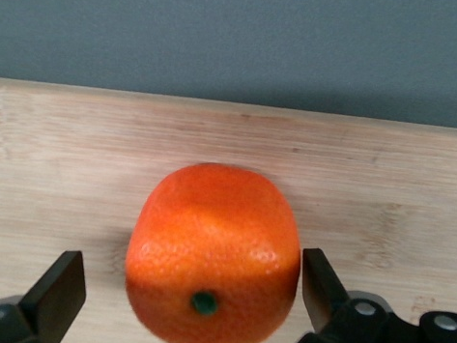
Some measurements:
1. How far left or right, up or down, and forward or back must the fingertips move to reach the orange seen at (214, 257)? Measure in cm. Round it. Don't use digits.
One centimetre right, two centimetres up, four centimetres back
